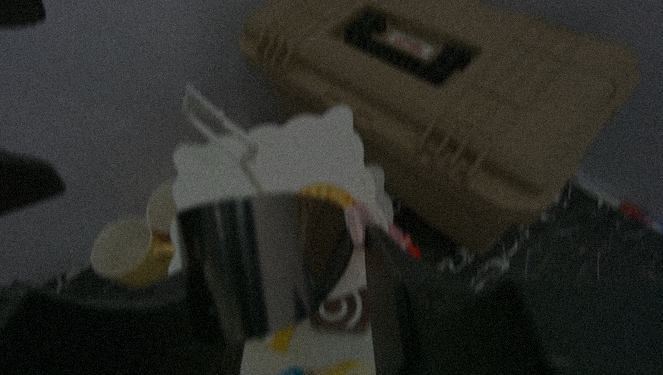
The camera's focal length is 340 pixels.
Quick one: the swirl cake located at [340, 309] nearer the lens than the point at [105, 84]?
Yes

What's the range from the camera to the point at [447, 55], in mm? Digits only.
367

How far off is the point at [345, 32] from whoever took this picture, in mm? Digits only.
408

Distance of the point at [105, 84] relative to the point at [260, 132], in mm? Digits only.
313

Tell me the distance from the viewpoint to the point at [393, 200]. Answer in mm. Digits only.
527

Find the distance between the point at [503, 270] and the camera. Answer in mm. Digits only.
451

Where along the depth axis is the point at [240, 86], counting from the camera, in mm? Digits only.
593

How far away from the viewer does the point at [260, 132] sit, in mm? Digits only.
272

